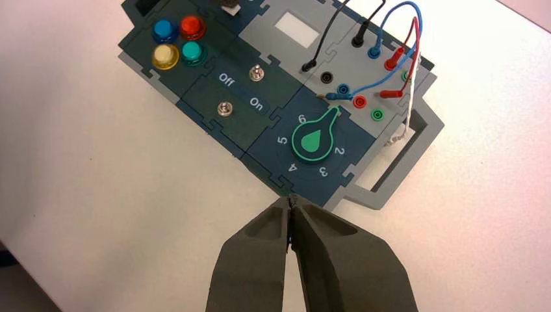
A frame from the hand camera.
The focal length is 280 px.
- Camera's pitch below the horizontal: 79°
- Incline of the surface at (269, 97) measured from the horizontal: 0°
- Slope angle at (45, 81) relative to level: 0°
